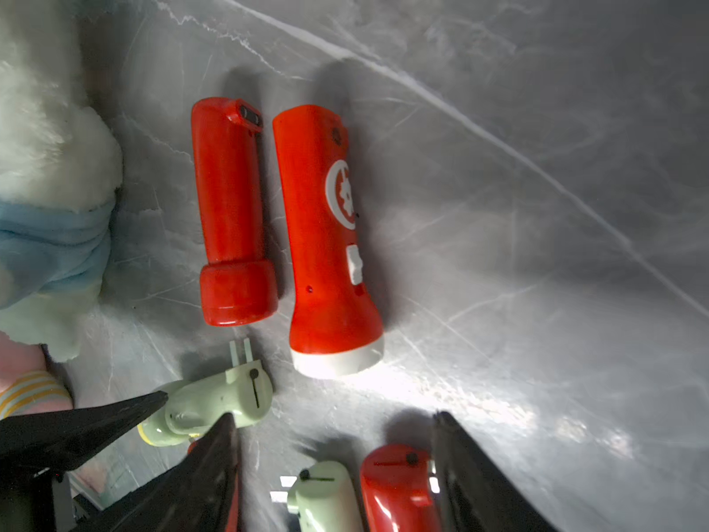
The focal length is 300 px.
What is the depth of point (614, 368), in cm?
11.8
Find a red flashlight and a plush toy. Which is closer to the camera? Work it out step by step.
Red flashlight: pixel (238, 275), depth: about 17.0 cm
Plush toy: pixel (13, 267), depth: about 19.9 cm
Comparison: 17.0 < 19.9
Closer: red flashlight
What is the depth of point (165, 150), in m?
0.242
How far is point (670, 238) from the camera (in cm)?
10.5
